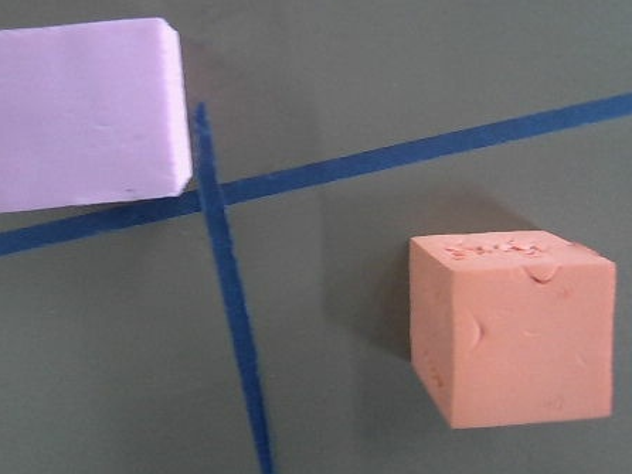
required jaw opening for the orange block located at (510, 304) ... 80mm.
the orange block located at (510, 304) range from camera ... 238mm.
